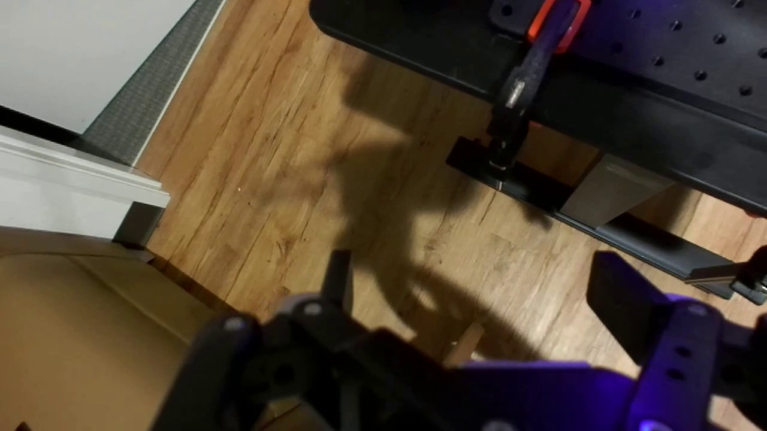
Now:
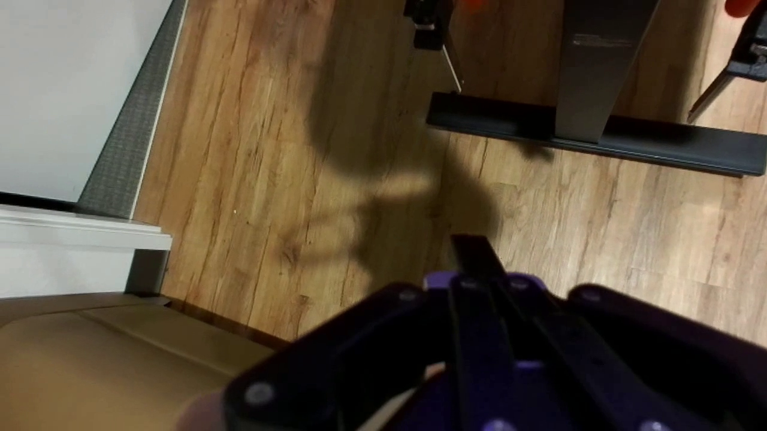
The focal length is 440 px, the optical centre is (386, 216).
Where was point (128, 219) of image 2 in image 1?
[130, 166]
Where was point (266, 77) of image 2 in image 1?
[303, 68]
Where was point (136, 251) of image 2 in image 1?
[134, 204]
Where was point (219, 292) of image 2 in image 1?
[204, 262]
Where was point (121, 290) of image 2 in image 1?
[110, 237]
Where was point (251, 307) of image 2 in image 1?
[232, 285]
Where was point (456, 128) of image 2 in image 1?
[471, 174]
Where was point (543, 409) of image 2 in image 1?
on the gripper
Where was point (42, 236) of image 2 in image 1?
[51, 174]
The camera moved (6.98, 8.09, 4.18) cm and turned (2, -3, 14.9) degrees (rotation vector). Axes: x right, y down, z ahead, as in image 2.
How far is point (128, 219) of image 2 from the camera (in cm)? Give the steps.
In image 1: (130, 166)
Lens distortion: small
With the camera's turn undone = (130, 166) rotated by (-2, 3, -14.9) degrees = (158, 245)
Disparity in x = 158 - 128 = 30 px
Pixels from centre = 158 - 386 = -228 px
Depth = (focal length * move right - pixels from centre * move ahead) / disparity = (440 * 6.98 - (-228) * 4.18) / 30 = (3071.2 - (-953.04)) / 30 = 4024.24 / 30 = 134.1 cm
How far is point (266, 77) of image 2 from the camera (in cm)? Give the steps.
In image 1: (303, 68)
Lens distortion: small
With the camera's turn undone = (303, 68) rotated by (-2, 3, -14.9) degrees = (295, 109)
Disparity in y = 109 - 77 = 32 px
Pixels from centre = 109 - 216 = -107 px
Depth = (focal length * move down - pixels from centre * move ahead) / disparity = (440 * 8.09 - (-107) * 4.18) / 32 = (3559.6 - (-447.26)) / 32 = 4006.86 / 32 = 125.2 cm
